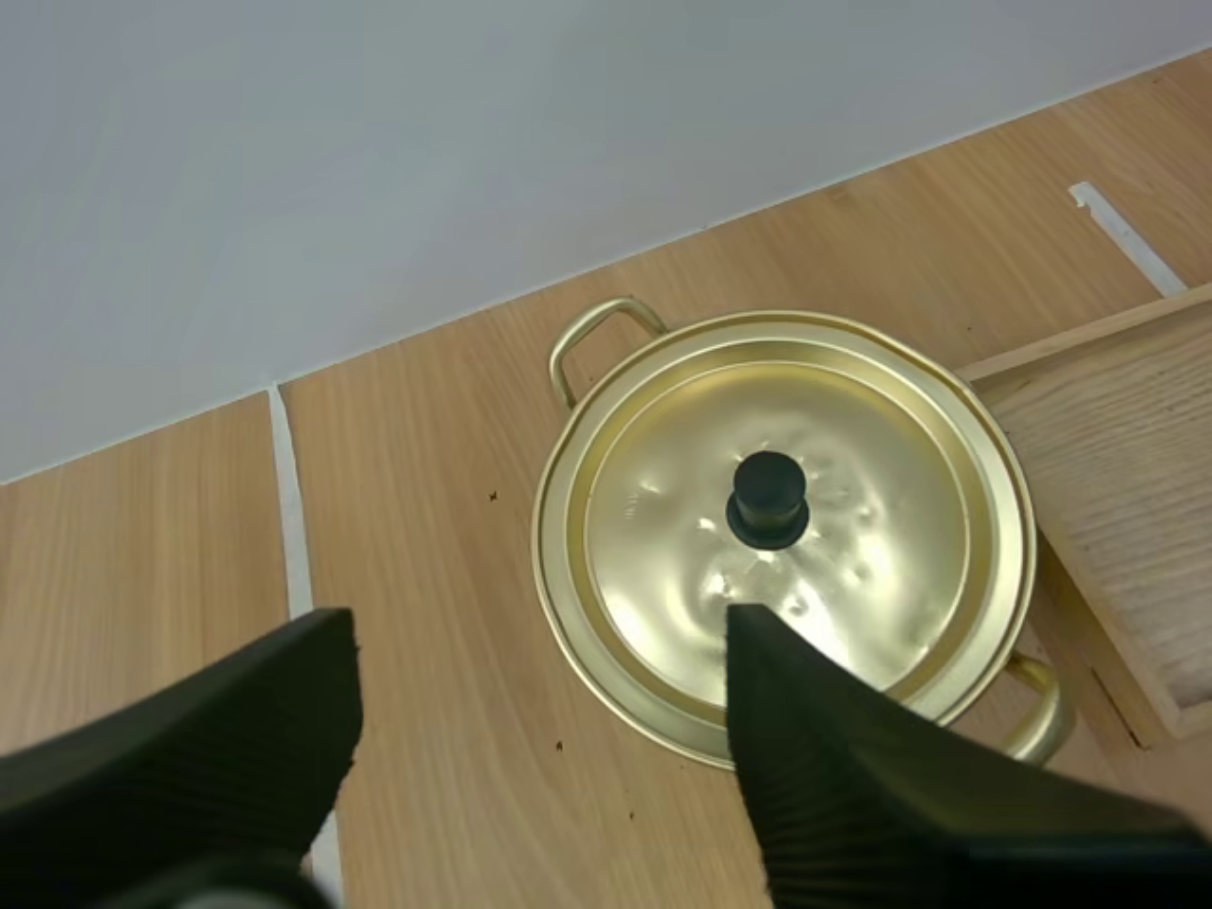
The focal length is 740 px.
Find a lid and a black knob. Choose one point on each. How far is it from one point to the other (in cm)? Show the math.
Lid: pixel (851, 569), depth ≈ 24.1 cm
Black knob: pixel (771, 500), depth ≈ 23.1 cm
Offset across the image ≈ 3.7 cm
Depth offset = 24.1 − 23.1 = 1.0 cm
Distance = √(offset across the image² + depth offset²) = √(3.7² + 1.0²) = 3.8 cm
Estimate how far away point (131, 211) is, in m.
0.30
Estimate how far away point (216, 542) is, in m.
0.38
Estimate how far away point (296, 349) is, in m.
0.40
